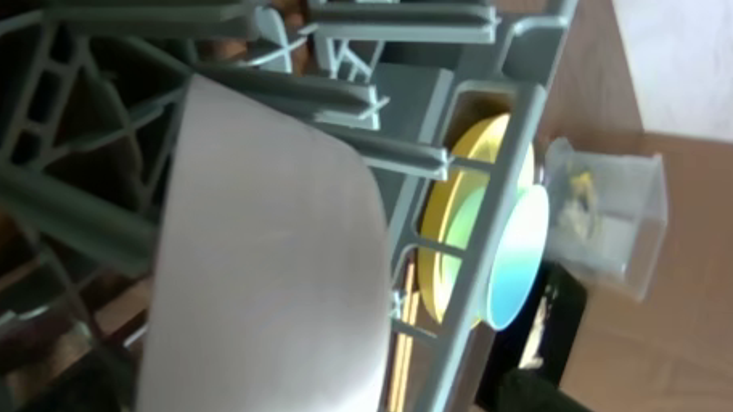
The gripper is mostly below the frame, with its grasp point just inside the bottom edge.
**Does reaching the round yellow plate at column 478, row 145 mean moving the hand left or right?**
right

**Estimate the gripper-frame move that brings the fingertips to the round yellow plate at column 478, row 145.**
right: 12.9 centimeters, down: 5.2 centimeters, forward: 29.5 centimeters

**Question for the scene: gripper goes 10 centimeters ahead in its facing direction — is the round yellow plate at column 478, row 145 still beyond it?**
yes

